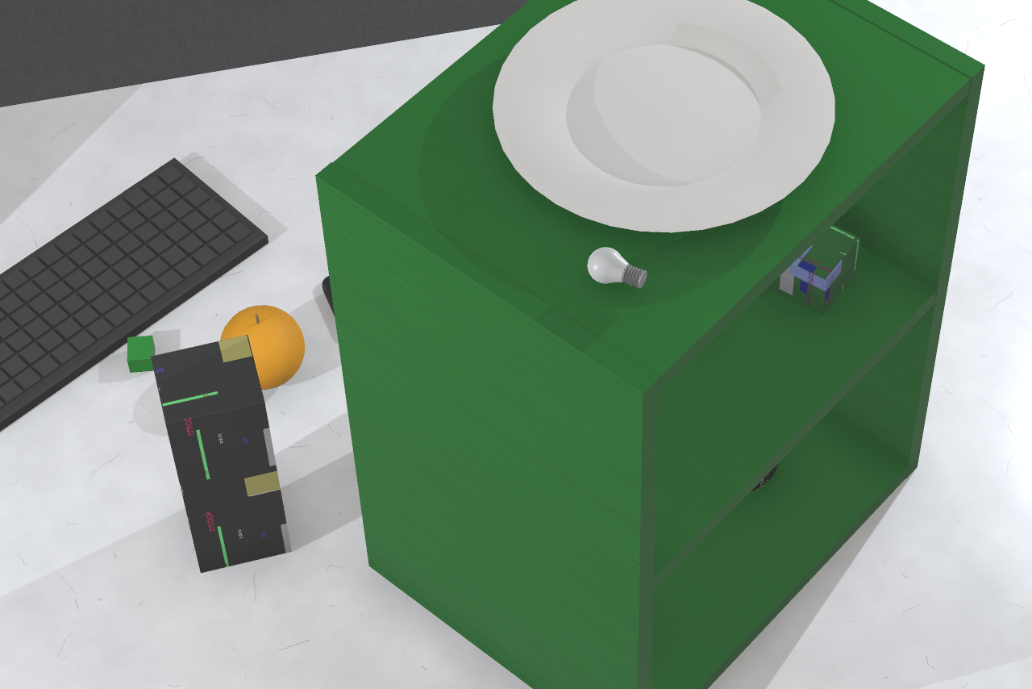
depth of the block at <140, 353> = 209 centimeters
Euclidean distance the block at <140, 353> to pixel <149, 215> = 15 centimeters
measured depth of the plate at <663, 111> = 163 centimeters
depth reading for pixel <149, 215> = 218 centimeters
farther target (the bulb at <613, 268>, the box at <222, 452>) = the box
